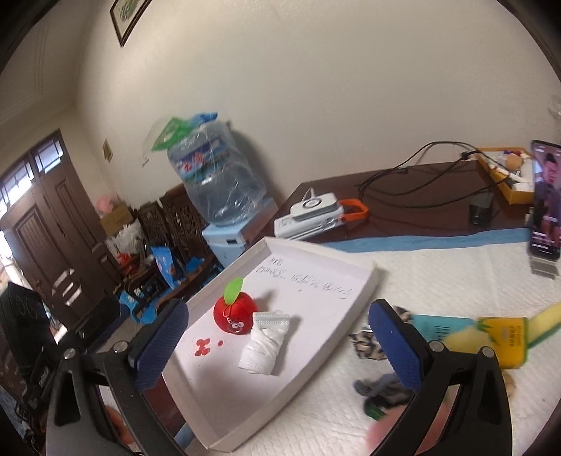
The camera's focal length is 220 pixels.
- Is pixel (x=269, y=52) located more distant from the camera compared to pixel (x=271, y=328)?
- yes
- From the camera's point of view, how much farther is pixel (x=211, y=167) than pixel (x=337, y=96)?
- Relative to the camera, pixel (x=211, y=167) is deeper than pixel (x=337, y=96) by 147mm.
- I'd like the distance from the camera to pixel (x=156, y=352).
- The depth of pixel (x=156, y=352) is 71mm.
